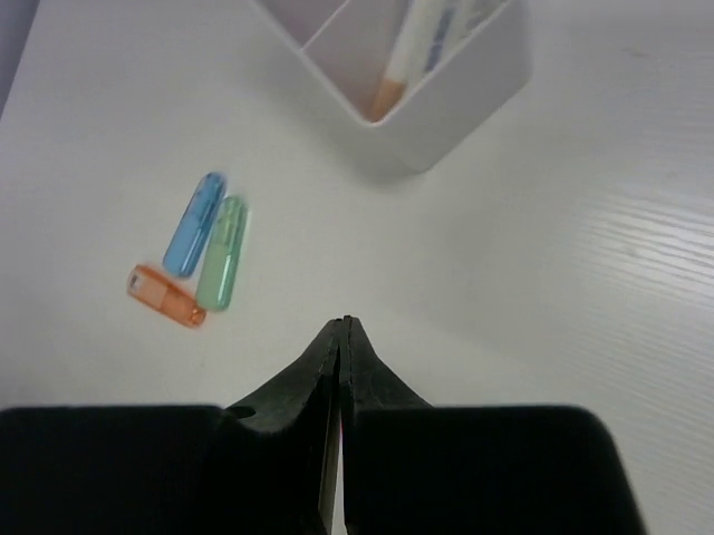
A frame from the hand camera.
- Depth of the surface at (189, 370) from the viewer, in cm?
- Its depth is about 33.9 centimetres.
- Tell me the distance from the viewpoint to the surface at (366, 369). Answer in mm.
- Roughly 98 millimetres.
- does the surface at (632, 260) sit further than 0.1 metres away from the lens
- Yes
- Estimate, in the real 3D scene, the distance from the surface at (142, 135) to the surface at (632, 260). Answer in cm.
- Estimated: 41.0 centimetres.
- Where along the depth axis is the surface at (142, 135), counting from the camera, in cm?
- Looks like 41.2 centimetres.
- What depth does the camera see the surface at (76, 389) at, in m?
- About 0.400 metres.
